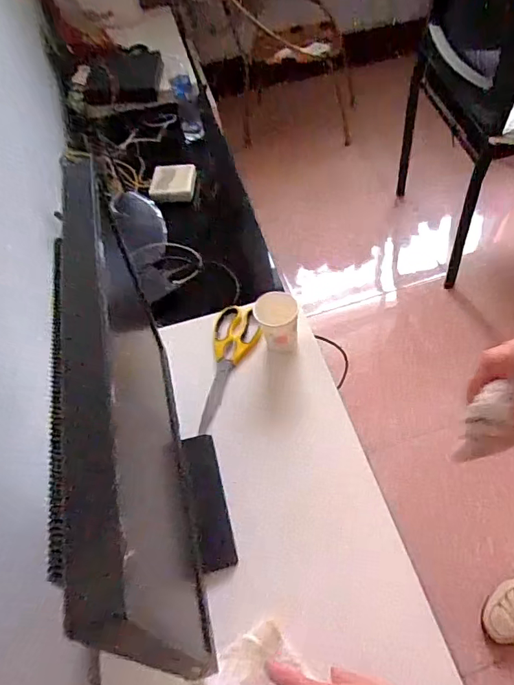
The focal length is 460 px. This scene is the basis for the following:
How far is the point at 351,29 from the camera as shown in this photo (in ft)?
6.396

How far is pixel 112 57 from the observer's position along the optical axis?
5.344ft

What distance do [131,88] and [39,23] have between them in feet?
0.926

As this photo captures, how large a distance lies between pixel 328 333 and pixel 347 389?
0.207 m

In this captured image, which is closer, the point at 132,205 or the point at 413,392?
the point at 132,205

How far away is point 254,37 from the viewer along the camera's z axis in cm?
196.3

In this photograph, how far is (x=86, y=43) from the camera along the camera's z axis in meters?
1.608

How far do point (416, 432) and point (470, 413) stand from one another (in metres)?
0.959

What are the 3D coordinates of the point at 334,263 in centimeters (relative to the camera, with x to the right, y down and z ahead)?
(45.0, -43.3, 263.0)

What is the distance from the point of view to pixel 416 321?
1.510m

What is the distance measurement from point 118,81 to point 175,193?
1.756 ft

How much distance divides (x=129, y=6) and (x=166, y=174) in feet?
3.247

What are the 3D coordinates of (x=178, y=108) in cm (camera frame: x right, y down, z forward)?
(-23.2, -72.5, 158.9)

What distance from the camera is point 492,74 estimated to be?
1151 mm

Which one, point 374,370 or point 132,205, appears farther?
point 374,370

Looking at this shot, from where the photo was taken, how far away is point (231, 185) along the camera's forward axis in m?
1.587

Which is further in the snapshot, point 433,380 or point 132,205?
point 433,380

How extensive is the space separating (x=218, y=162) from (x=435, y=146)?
0.866 meters

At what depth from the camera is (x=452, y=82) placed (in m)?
1.365

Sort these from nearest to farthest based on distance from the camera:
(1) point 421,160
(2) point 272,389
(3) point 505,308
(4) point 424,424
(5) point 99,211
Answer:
(2) point 272,389
(5) point 99,211
(4) point 424,424
(1) point 421,160
(3) point 505,308

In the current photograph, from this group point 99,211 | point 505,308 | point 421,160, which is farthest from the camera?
point 505,308

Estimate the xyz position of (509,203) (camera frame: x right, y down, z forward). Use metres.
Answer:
(1.028, -0.558, 1.817)

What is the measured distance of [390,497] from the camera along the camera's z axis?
1.103 metres
